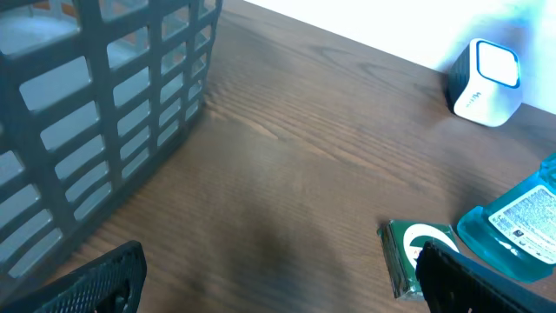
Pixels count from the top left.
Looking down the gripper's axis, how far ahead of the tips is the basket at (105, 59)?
around 5.4 centimetres
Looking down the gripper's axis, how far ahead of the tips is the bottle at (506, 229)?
around 12.6 centimetres
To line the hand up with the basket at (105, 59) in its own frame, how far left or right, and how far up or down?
left 7.3 centimetres; up 5.7 centimetres
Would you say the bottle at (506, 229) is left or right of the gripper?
right
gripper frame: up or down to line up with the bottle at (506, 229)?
down
